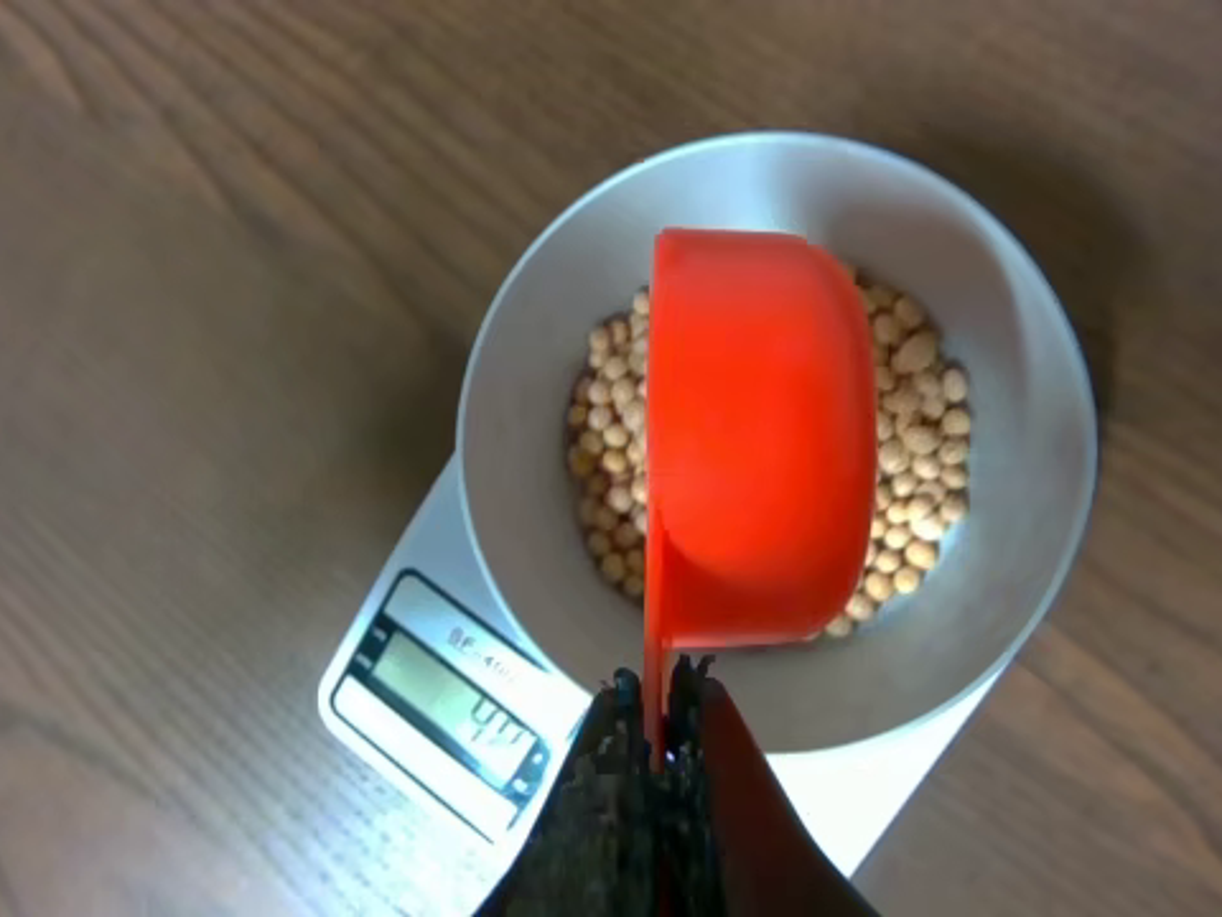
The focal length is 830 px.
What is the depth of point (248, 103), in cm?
27.7
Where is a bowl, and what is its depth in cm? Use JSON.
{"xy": [828, 691], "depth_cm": 17.0}
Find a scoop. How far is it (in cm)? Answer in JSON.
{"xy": [759, 424], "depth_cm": 9.2}
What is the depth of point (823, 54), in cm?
23.8
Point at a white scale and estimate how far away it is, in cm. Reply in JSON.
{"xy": [444, 699], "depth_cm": 23.9}
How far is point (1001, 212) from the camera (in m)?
0.227
